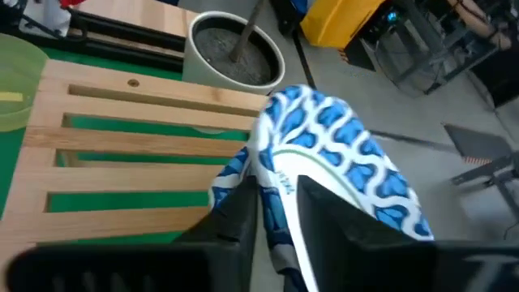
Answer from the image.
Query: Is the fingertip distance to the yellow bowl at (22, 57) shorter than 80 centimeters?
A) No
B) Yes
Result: B
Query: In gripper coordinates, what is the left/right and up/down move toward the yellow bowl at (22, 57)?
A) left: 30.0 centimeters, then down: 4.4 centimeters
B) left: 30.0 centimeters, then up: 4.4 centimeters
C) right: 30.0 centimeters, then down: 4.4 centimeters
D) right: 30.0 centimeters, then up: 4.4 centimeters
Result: B
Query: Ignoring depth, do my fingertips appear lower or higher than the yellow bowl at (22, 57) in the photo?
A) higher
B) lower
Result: B
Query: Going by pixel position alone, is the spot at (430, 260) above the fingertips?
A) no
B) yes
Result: A
